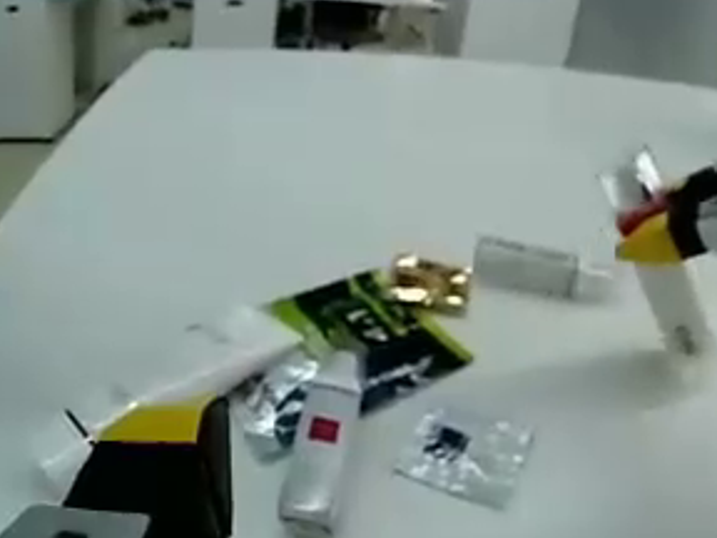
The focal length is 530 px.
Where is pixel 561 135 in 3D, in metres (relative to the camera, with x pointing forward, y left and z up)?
(0.753, -0.312, 0.204)

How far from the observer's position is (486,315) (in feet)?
1.270

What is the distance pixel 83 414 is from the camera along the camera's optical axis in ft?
0.818

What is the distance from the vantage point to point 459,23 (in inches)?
103.34

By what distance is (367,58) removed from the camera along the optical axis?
1.080 meters

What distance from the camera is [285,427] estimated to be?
29.2cm

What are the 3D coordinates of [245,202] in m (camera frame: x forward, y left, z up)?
(0.508, 0.112, 0.061)

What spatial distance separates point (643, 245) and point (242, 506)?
0.890 ft

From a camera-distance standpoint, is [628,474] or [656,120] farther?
[656,120]

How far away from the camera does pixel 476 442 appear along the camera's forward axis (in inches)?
11.33

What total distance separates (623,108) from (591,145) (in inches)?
12.41

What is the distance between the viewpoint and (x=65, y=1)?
2089mm

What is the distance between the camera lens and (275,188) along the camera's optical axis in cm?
53.7

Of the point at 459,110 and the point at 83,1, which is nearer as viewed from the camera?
the point at 459,110

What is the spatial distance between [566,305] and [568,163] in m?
0.325

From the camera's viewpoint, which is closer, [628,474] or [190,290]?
[628,474]

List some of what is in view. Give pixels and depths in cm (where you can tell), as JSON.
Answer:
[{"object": "green-and-black sachet", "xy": [379, 322], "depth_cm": 37.2}, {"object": "white bottle", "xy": [670, 302], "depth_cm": 30.2}, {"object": "small grey tube", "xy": [536, 267], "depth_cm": 40.3}, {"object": "white tube", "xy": [319, 442], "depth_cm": 25.4}, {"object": "white table", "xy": [387, 138], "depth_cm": 68.0}, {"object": "clear packet", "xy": [464, 452]}]

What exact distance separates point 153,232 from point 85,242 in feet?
0.214
